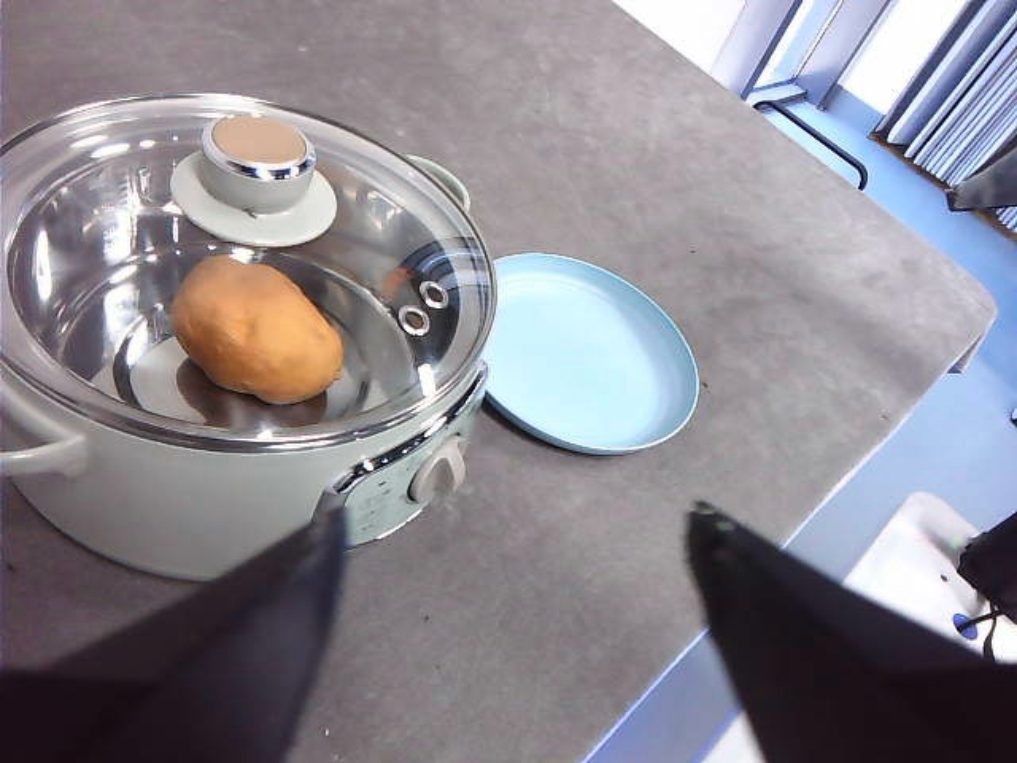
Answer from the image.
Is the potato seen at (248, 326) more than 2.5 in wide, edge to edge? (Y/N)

Y

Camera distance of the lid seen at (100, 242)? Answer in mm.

Depth: 375 mm.

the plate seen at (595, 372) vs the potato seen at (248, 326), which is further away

the plate

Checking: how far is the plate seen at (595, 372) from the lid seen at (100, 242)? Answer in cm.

Straight line: 34 cm.

